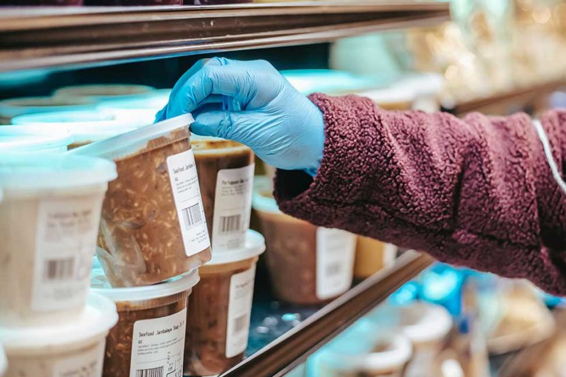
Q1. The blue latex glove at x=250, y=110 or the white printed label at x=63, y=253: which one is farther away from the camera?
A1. blue latex glove

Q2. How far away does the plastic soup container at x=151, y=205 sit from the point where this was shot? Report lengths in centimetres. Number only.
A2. 99.7

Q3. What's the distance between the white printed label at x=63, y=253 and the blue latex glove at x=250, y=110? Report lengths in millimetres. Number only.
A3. 251

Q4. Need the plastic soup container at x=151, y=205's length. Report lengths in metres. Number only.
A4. 0.139

